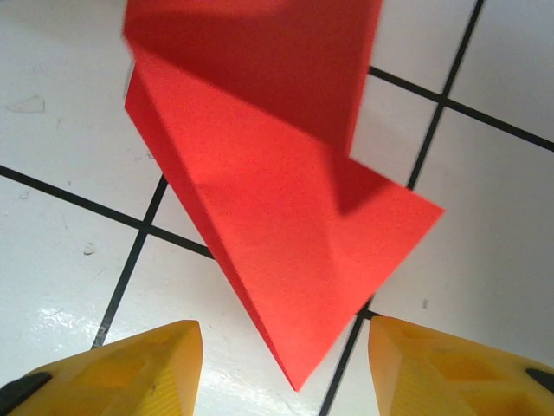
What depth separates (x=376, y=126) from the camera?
0.149m

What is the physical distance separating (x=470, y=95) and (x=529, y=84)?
0.028 meters

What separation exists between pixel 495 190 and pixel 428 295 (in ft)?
0.183

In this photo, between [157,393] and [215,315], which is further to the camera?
[215,315]

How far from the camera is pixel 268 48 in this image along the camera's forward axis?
0.147 m

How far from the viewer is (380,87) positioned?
0.150 meters

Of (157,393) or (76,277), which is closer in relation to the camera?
(157,393)

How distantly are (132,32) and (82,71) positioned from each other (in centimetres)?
2.7

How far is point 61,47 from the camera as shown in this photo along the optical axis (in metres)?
0.144

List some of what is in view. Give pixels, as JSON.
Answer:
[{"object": "paper", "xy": [286, 234]}]

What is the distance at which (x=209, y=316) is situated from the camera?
0.474ft

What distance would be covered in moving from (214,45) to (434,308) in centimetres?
14.9

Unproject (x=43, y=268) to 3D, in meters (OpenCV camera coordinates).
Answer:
(-0.098, 0.024, 0.142)

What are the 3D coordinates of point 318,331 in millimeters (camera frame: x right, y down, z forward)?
(16, 47, 135)

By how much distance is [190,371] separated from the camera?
84mm

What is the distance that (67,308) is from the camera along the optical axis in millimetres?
142

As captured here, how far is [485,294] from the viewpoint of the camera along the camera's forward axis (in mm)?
150
